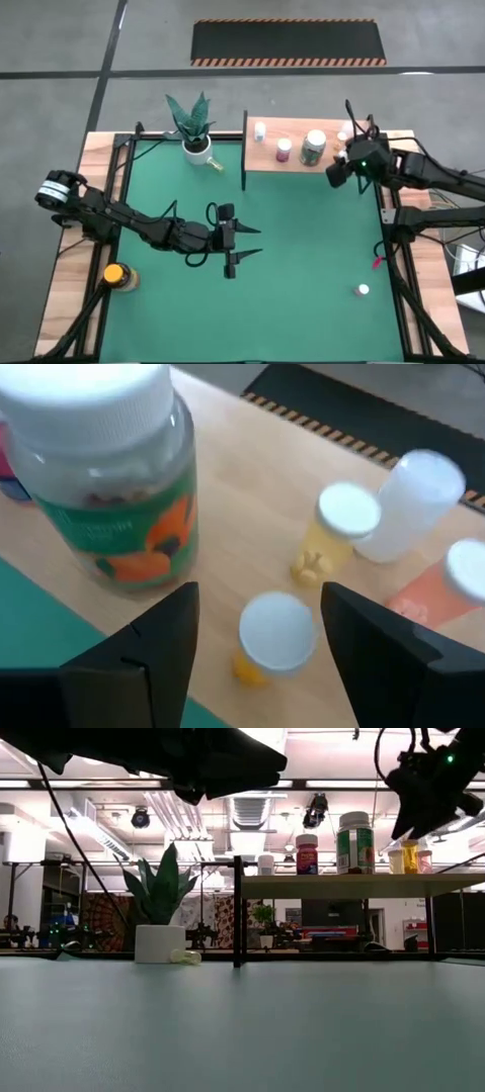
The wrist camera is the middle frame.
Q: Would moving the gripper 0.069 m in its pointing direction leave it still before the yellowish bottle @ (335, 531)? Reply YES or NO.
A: NO.
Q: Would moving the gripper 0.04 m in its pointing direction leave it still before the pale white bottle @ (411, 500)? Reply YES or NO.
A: YES.
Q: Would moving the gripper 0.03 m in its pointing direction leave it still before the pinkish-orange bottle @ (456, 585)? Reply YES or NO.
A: NO.
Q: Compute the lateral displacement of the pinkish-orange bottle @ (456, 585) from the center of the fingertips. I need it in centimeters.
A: Right by 7.6 cm.
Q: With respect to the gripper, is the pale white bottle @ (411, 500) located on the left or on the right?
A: Right.
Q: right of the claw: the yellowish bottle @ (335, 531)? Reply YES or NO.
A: YES.
